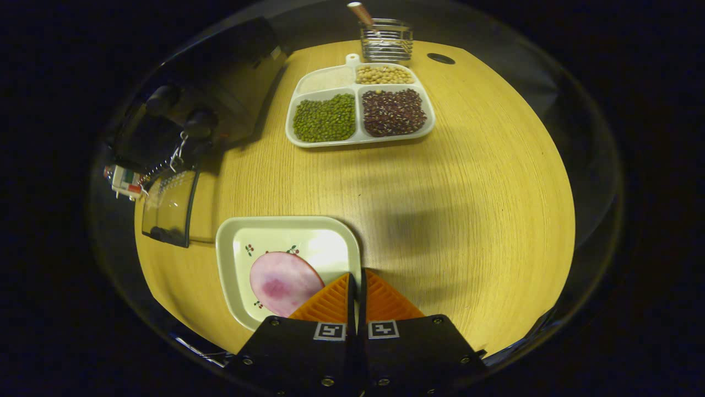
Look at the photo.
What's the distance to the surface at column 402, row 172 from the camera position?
159 millimetres
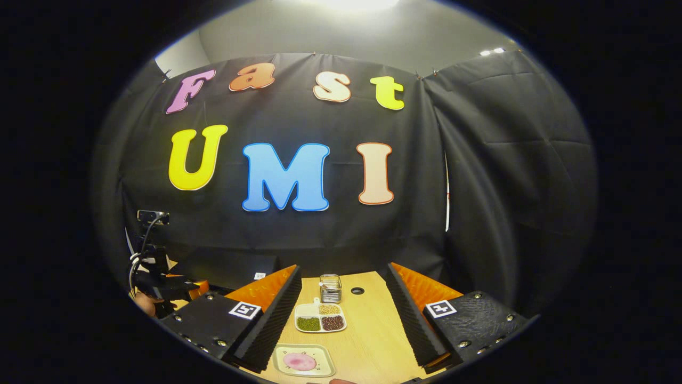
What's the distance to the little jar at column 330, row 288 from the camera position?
549 millimetres
